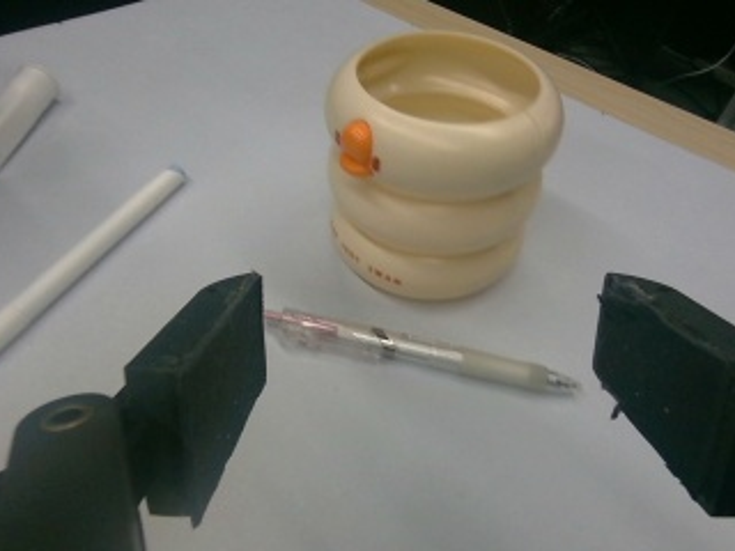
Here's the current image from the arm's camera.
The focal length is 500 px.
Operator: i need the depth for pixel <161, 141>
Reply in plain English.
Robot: From the lens, pixel <161, 141> is about 33.2 cm away.
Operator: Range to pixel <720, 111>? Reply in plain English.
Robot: The camera is separated from pixel <720, 111> by 147.7 cm.
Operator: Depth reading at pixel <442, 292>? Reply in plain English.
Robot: Pixel <442, 292> lies at roughly 23.4 cm from the camera.
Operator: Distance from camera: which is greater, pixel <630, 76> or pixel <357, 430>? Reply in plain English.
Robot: Out of pixel <630, 76> and pixel <357, 430>, the one further from the camera is pixel <630, 76>.
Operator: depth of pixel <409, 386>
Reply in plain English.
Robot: The estimated depth of pixel <409, 386> from the camera is 21.8 cm.
